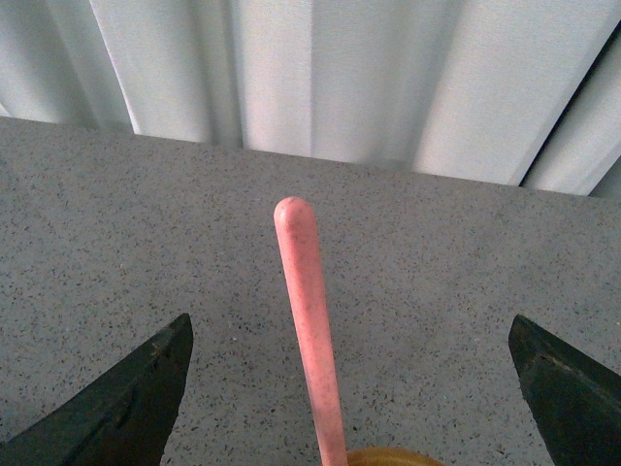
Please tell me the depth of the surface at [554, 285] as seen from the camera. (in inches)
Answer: 12.9 in
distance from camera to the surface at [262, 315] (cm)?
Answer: 29.1 cm
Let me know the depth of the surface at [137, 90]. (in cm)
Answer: 38.4 cm
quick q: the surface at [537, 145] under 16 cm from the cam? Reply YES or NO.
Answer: NO
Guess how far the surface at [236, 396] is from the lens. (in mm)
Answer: 251 mm
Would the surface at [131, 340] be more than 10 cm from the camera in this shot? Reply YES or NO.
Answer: YES
